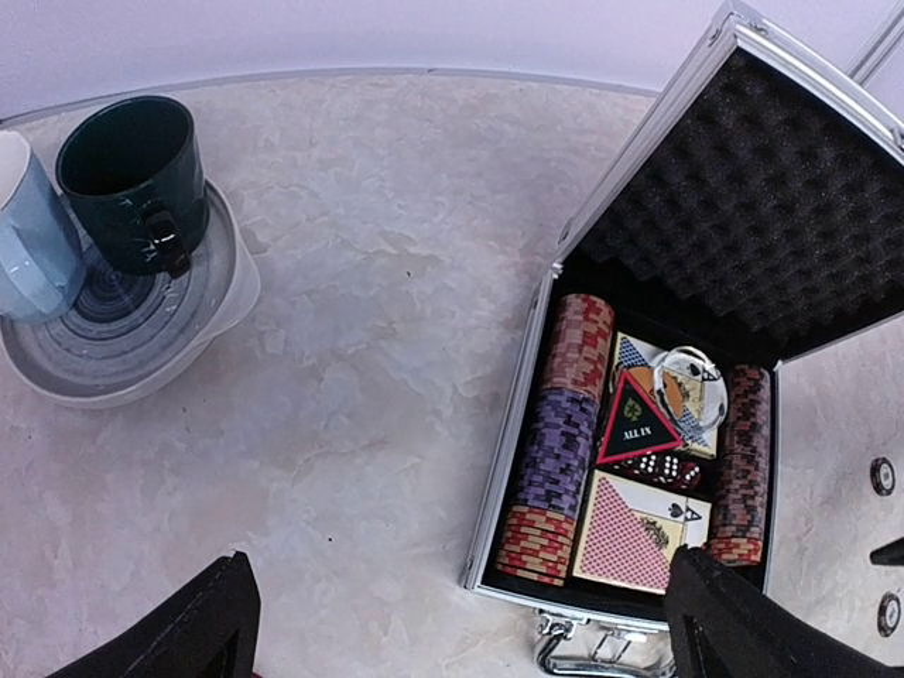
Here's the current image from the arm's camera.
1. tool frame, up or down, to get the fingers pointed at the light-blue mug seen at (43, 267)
up
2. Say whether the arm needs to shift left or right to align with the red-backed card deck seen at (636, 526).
right
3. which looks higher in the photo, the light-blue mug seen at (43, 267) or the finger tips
The light-blue mug seen at (43, 267).
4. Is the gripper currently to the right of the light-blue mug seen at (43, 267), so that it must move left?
Yes.
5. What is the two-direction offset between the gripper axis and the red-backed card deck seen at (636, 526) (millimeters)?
right 108; down 130
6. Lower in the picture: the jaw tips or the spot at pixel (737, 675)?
The spot at pixel (737, 675).
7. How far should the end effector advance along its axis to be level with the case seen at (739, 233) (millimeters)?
186
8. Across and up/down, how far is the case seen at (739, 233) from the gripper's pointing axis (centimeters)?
right 16.2; up 3.2
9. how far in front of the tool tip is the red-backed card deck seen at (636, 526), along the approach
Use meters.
0.130
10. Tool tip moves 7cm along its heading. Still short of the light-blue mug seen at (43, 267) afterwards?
Yes.
